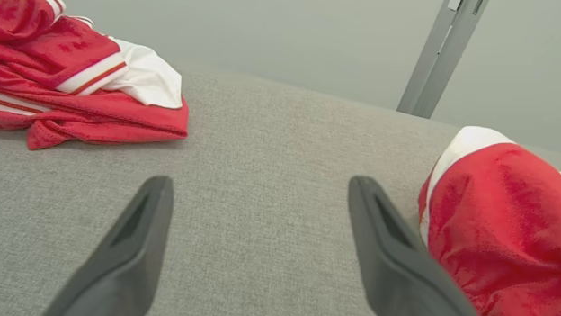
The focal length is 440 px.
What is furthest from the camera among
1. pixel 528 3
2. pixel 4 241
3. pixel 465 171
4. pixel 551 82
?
pixel 551 82

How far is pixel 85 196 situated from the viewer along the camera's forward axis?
0.276 meters

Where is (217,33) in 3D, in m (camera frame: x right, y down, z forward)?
(-0.118, -0.232, 0.817)

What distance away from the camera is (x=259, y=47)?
83.1cm

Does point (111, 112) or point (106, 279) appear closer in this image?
point (106, 279)

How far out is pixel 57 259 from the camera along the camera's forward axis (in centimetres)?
23.3

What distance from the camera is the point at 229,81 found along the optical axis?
0.501 m

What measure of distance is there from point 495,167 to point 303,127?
0.624 feet

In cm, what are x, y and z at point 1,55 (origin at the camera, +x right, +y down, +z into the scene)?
(-20.7, -7.7, 31.0)

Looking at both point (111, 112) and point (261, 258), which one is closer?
point (261, 258)

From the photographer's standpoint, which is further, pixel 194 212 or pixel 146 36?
pixel 146 36

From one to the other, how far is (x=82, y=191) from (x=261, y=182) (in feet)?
0.421

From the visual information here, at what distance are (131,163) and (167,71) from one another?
0.112 meters

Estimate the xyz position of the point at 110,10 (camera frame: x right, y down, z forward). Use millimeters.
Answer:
(-314, -273, 790)

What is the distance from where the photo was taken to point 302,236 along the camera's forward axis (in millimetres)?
298

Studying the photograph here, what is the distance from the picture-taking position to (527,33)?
83.2cm

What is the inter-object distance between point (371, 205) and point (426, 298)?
0.025 metres

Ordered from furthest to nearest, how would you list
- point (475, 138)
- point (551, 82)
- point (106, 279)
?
1. point (551, 82)
2. point (475, 138)
3. point (106, 279)

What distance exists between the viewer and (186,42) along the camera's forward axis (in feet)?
2.705

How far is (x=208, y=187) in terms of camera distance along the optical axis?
1.030ft

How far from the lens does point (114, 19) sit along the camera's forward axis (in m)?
0.799

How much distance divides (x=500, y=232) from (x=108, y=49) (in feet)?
0.979

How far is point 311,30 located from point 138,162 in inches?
22.75
